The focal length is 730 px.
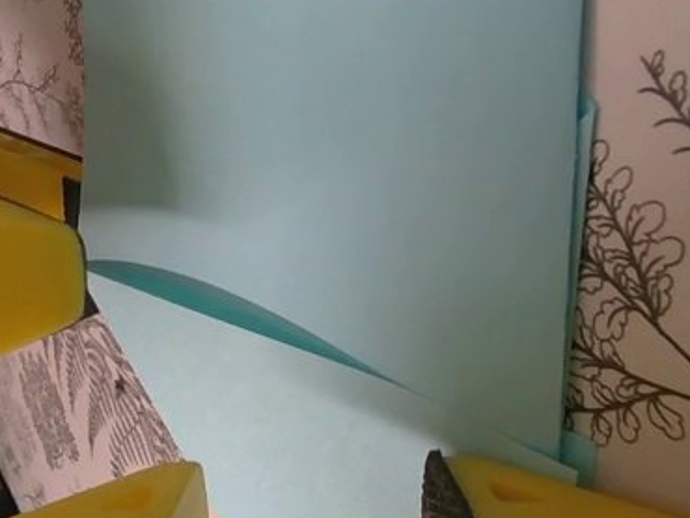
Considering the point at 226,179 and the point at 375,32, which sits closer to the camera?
the point at 375,32

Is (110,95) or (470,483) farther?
(110,95)

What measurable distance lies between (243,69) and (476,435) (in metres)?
0.07

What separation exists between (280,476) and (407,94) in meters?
0.08

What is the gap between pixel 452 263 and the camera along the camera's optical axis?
93 millimetres

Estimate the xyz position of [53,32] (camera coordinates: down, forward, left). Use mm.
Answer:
(-63, 194, 81)

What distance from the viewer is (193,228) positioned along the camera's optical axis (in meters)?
0.13

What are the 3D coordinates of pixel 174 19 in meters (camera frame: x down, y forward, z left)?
(-0.044, 0.129, 0.031)

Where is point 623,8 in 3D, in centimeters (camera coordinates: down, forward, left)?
(-2.4, 6.9, -2.6)

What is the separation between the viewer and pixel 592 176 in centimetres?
7.6

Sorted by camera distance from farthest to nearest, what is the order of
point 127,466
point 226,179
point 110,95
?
point 127,466 > point 110,95 > point 226,179

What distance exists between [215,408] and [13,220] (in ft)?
0.21

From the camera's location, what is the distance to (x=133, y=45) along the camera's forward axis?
141mm

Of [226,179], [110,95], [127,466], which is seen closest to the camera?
[226,179]

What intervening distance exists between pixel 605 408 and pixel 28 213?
0.271 ft

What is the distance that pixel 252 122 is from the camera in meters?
0.12

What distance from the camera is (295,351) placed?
0.12 metres

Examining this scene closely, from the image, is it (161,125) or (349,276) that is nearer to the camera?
(349,276)

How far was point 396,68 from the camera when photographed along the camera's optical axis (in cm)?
9.2

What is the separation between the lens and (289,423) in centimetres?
13.2

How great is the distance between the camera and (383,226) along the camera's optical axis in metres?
0.10

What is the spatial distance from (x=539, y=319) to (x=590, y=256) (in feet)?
0.03
